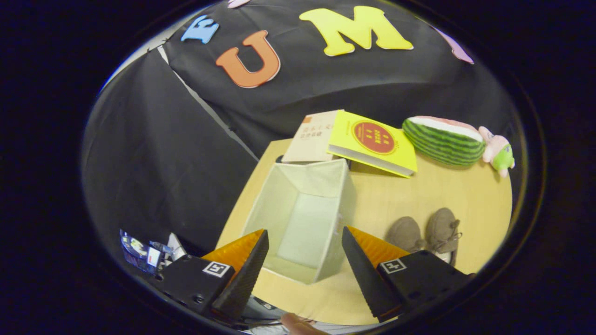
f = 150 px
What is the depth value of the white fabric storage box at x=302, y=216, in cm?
Roughly 41.7 cm from the viewpoint.
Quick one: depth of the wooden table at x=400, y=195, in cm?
Approximately 33.9 cm.
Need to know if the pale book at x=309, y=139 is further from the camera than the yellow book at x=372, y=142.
yes
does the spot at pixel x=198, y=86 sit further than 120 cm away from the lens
no
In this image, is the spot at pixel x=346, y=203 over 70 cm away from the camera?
no
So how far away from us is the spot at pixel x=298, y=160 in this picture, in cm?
Maybe 41.5 cm.
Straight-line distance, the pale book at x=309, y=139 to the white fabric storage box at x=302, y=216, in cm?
It's about 26.9 cm.
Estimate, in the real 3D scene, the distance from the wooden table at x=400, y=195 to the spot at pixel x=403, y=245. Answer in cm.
roughly 16.1 cm
